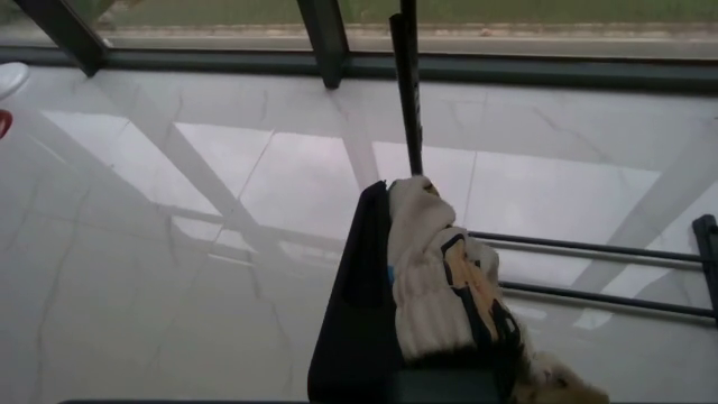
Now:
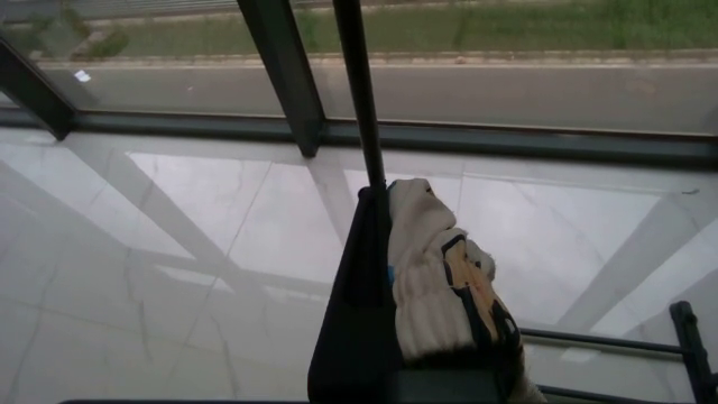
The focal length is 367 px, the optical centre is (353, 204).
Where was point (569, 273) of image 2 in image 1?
[591, 191]
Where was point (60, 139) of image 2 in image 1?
[89, 77]
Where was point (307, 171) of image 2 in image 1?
[330, 103]
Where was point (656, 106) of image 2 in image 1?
[692, 28]
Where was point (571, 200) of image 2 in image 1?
[596, 126]
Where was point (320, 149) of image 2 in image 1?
[342, 81]
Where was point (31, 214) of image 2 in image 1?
[64, 143]
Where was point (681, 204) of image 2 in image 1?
[712, 129]
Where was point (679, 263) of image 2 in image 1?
[707, 182]
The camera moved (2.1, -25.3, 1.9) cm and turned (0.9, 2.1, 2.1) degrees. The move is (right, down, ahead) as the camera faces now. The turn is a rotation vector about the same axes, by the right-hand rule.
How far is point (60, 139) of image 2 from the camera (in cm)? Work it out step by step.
Match in image 1: (89, 77)
Lens distortion: small
Without the rotation = (89, 77) rotated by (-0.9, -2.1, -2.1) degrees = (65, 90)
Shift in y = 90 - 139 = -49 px
Pixels from centre = 90 - 204 = -114 px
Depth = (focal length * move down - pixels from centre * move ahead) / shift = (367 * (-25.3) - (-114) * 1.9) / (-49) = (-9285.1 - (-216.6)) / (-49) = -9068.5 / (-49) = 185.1 cm
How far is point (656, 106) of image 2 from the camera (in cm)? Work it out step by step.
Match in image 1: (692, 28)
Lens distortion: too large to triangulate
Depth by eye: about 114.4 cm
